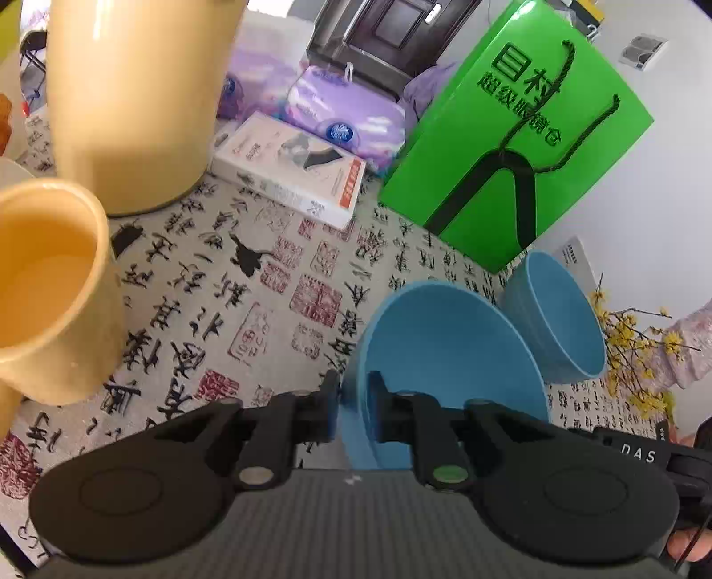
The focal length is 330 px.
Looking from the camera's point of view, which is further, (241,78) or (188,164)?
(241,78)

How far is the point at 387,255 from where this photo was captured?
30.7cm

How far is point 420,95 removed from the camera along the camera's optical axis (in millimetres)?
825

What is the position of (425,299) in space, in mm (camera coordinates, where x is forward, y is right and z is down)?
(200, 43, 1)

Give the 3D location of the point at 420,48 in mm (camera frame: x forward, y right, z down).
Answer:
(3366, 857, -3212)

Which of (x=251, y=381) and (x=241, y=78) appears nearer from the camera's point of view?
(x=251, y=381)

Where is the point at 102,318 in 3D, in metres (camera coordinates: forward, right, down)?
(0.117, -0.112, 0.010)

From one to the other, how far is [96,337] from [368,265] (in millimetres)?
219

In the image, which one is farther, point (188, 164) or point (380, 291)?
point (380, 291)

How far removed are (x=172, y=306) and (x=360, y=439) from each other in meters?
0.143

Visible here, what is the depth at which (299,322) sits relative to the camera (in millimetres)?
228

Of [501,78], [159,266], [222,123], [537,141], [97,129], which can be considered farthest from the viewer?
[222,123]

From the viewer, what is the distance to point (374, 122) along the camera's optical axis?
32.4cm

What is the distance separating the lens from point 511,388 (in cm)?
20.8

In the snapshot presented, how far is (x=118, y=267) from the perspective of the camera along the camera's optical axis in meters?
0.181

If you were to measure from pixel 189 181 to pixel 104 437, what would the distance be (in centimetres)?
19.4

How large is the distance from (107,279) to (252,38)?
28.9 cm

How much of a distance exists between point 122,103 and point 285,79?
206 millimetres

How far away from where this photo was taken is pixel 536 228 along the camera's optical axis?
0.327 meters

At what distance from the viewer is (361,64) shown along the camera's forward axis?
3111 millimetres

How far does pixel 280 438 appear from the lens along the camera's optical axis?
7.2 cm

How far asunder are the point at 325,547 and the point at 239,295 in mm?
194

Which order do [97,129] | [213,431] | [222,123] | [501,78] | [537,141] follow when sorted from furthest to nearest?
[222,123], [537,141], [501,78], [97,129], [213,431]
